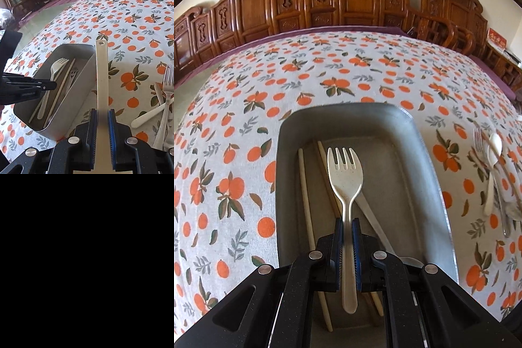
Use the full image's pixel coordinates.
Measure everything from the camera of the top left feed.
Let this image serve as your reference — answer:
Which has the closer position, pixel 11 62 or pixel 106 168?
pixel 106 168

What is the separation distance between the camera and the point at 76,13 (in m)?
0.589

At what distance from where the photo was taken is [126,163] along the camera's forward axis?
2.52 inches

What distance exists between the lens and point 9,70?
1.649 feet

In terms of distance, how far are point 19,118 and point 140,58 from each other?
0.973 ft

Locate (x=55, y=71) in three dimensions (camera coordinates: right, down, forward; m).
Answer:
(-0.067, -0.033, 0.289)

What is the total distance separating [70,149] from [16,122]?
308 mm

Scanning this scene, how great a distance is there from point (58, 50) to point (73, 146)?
0.994 ft

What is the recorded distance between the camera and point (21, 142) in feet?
0.903

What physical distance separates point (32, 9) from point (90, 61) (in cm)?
181.8

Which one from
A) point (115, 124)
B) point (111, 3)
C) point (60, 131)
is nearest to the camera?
point (115, 124)

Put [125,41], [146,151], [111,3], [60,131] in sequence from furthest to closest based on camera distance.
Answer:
1. [111,3]
2. [125,41]
3. [60,131]
4. [146,151]

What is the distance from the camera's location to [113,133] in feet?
0.288

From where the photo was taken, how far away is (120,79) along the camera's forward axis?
0.906 feet

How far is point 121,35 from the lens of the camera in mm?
363

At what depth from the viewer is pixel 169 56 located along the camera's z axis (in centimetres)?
26.0

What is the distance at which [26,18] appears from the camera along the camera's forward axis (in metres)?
1.393

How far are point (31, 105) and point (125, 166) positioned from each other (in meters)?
0.286

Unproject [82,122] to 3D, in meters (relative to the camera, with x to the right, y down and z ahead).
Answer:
(-0.009, 0.066, 0.253)

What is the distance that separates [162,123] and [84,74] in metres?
0.163

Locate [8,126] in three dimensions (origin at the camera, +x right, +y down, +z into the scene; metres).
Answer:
(-0.214, 0.108, 0.321)

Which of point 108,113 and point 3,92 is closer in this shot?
point 108,113

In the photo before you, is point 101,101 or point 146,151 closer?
point 146,151
